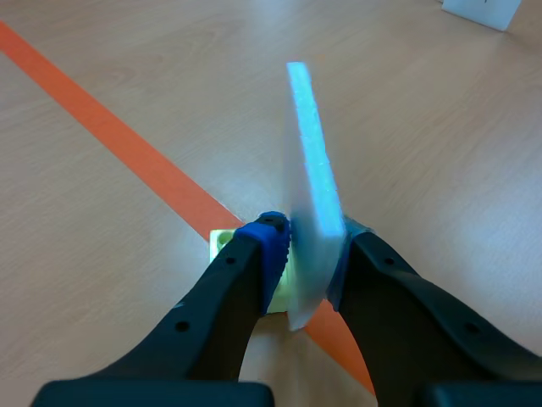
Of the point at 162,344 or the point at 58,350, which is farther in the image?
the point at 58,350

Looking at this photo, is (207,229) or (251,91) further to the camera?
(251,91)

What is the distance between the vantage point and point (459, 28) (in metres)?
0.291

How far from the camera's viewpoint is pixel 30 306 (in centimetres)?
15.0

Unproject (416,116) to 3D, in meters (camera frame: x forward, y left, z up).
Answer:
(0.224, -0.096, 0.063)

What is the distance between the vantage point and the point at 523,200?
0.185 meters

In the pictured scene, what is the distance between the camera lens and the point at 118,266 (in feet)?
0.528

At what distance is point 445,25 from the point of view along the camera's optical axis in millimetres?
293

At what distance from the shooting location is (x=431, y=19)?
29.9 cm

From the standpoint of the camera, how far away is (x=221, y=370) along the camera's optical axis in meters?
0.074

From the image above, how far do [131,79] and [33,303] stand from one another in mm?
169

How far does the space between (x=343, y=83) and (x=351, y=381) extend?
0.646ft

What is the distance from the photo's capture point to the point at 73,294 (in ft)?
0.501

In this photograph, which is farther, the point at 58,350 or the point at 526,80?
the point at 526,80

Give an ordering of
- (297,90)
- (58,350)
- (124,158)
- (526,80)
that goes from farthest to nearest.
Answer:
(526,80), (124,158), (58,350), (297,90)

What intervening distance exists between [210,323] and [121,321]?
9.8cm

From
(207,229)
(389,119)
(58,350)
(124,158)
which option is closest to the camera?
(58,350)

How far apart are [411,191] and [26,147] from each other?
0.235 meters

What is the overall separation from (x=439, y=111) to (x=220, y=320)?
219mm

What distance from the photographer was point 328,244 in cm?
8.3

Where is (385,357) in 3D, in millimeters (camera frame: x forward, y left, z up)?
(86, -29, -38)

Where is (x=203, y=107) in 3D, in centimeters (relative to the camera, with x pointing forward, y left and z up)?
(22.8, 4.8, 7.0)

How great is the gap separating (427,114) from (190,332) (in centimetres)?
21.9
